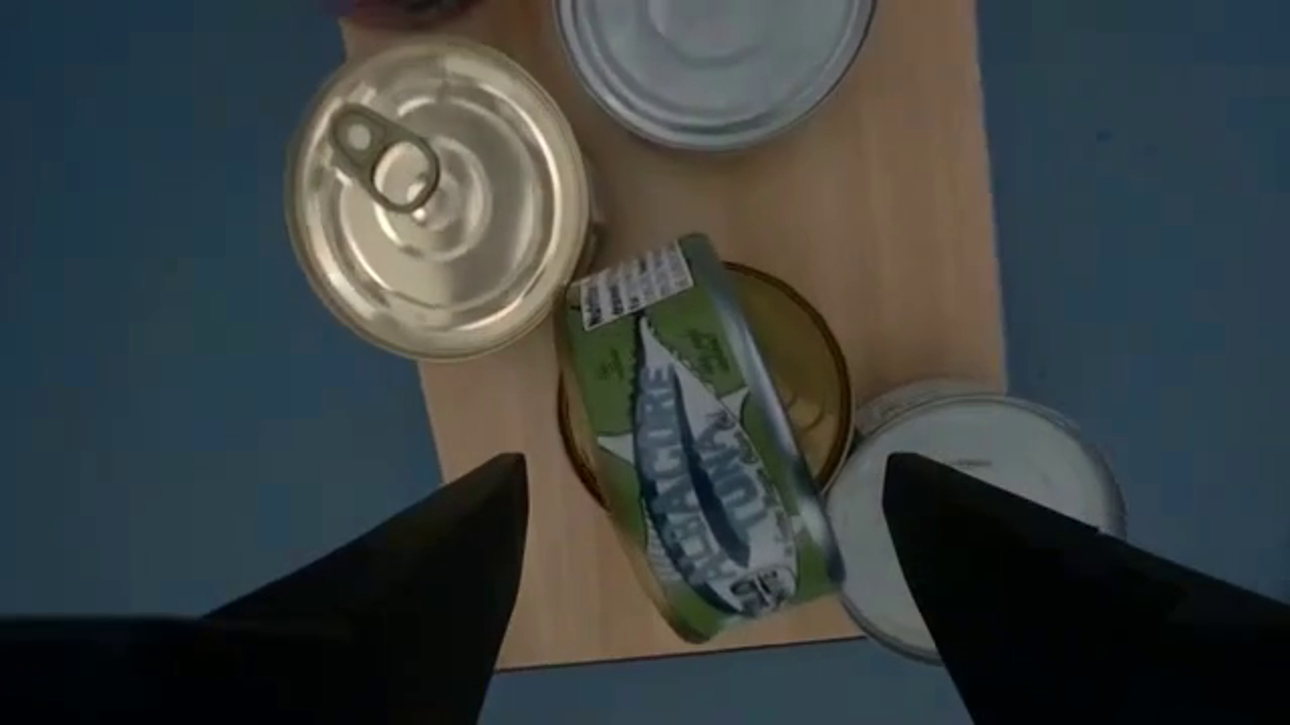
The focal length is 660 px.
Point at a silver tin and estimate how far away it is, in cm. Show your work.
Location: (714, 61)
Edge pixels: (579, 75), (841, 75)
Size in pixels = 841 − 579 = 262 px
Physical size ≈ 6.5 cm
Distance from the camera = focal length × physical size / size in pixels = 660 × 6.5 / 262 = 16.4 cm
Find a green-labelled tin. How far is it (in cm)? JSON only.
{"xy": [702, 470], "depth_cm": 11.0}
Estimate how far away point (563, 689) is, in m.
0.290
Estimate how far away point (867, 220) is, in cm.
20.5
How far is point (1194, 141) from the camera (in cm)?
22.7
